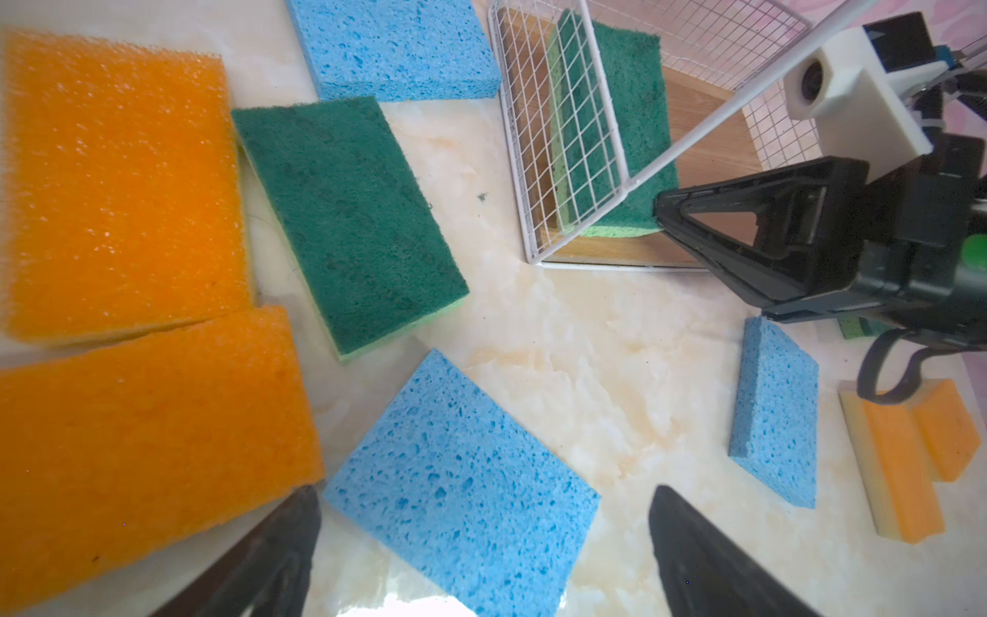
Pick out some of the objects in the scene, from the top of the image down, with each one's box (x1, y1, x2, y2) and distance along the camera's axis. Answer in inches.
1. blue sponge: [286, 0, 501, 101]; 8.0 in
2. green sponge: [547, 10, 678, 238]; 7.2 in
3. orange sponge: [0, 31, 252, 344]; 5.1 in
4. green sponge: [232, 97, 468, 359]; 6.5 in
5. orange sponge: [0, 307, 324, 613]; 4.4 in
6. blue sponge: [729, 318, 819, 508]; 10.1 in
7. blue sponge: [324, 351, 599, 617]; 6.2 in

